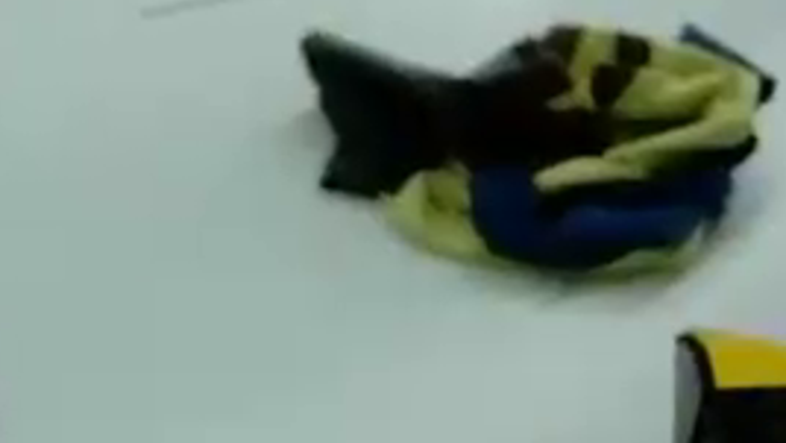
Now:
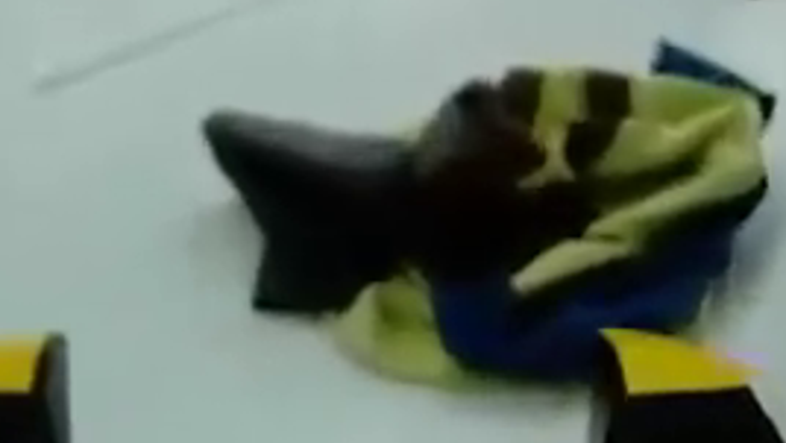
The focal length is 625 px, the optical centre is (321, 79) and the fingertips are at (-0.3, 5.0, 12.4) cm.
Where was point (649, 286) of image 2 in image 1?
[652, 207]
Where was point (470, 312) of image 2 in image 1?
[502, 203]
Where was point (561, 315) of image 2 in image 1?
[578, 217]
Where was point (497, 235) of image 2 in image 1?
[526, 140]
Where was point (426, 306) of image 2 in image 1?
[465, 194]
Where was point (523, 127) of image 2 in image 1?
[560, 61]
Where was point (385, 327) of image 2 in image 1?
[430, 208]
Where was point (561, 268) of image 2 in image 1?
[579, 177]
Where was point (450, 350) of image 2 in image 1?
[482, 234]
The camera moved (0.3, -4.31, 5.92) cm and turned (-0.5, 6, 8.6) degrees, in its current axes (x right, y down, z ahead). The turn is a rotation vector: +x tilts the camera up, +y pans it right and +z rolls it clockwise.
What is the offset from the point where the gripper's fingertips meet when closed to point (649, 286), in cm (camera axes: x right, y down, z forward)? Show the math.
In image 1: (652, 207)
Lens distortion: too large to triangulate
Depth by eye ≈ 19.9 cm
Right of the camera ≈ 12.1 cm
Down from the camera ≈ 7.6 cm
From the fingertips = (right, down, depth) - fingertips = (12.1, 7.6, 19.9) - (-0.3, 5.0, 12.4) = (12.4, 2.6, 7.5) cm
Between the fingers? no
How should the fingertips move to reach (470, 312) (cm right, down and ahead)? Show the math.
In image 1: (502, 203)
Lens distortion: too large to triangulate
Depth by eye ≈ 20.2 cm
Right of the camera ≈ 5.2 cm
Down from the camera ≈ 8.1 cm
From the fingertips = (right, down, depth) - fingertips = (5.2, 8.1, 20.2) - (-0.3, 5.0, 12.4) = (5.5, 3.1, 7.8) cm
Between the fingers? no
